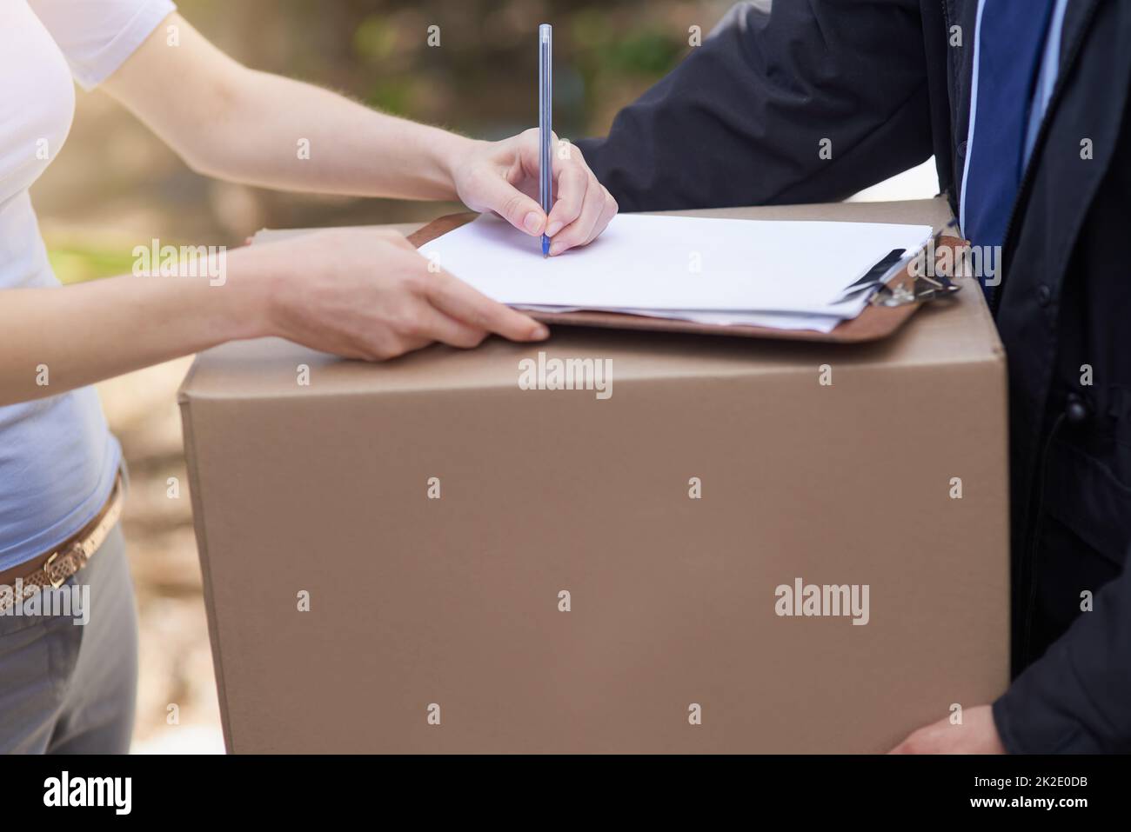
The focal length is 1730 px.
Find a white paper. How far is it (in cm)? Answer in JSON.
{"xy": [679, 263], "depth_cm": 103.0}
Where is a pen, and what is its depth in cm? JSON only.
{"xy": [545, 123], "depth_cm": 104.8}
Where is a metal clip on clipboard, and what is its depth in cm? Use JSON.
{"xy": [917, 284], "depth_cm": 97.5}
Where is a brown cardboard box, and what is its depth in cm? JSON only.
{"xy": [605, 539], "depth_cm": 92.9}
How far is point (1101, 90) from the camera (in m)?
0.927
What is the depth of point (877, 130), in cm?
119.4
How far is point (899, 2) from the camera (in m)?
1.157
